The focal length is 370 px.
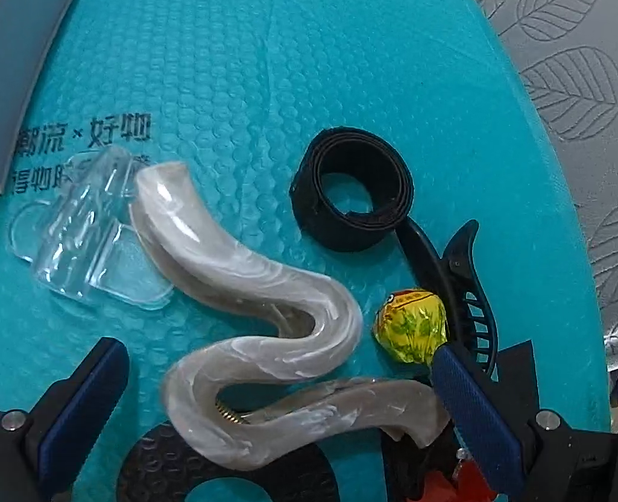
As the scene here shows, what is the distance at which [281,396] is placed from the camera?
12.3cm

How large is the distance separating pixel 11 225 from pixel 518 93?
0.940 ft

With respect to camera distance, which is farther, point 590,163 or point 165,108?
point 590,163

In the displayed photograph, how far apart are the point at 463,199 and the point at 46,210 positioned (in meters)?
0.185

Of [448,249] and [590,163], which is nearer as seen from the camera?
[448,249]

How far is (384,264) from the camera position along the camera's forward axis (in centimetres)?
14.7

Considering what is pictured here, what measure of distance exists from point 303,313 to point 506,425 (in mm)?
62

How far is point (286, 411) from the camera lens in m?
0.091

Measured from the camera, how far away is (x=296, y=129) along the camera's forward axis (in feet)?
0.511

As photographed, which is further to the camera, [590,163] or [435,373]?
[590,163]

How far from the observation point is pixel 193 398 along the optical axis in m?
0.080

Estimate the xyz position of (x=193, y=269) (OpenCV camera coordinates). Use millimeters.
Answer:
(-32, 5, 99)

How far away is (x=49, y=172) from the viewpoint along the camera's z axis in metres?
0.125

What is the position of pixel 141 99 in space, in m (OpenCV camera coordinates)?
(-0.075, -0.068, 0.144)

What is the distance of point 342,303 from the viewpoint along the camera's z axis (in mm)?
103

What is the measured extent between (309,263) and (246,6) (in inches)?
5.87

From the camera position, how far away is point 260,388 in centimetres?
12.2

